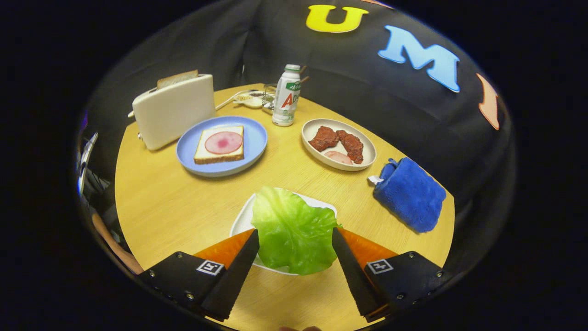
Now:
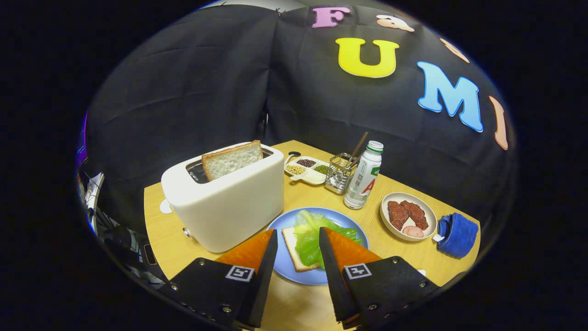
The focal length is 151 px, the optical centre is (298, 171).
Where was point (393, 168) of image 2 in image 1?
[349, 110]
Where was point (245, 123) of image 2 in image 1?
[221, 73]
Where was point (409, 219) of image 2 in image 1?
[339, 146]
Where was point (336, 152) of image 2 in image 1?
hidden
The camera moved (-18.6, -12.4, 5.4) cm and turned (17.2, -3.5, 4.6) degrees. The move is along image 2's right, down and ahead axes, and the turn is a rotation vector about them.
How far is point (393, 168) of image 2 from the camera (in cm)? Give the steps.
In image 1: (349, 110)
Lens distortion: too large to triangulate
Depth by eye ~ 58.0 cm
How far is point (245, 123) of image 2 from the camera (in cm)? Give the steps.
In image 1: (221, 73)
Lens distortion: too large to triangulate
Depth by eye ~ 85.5 cm
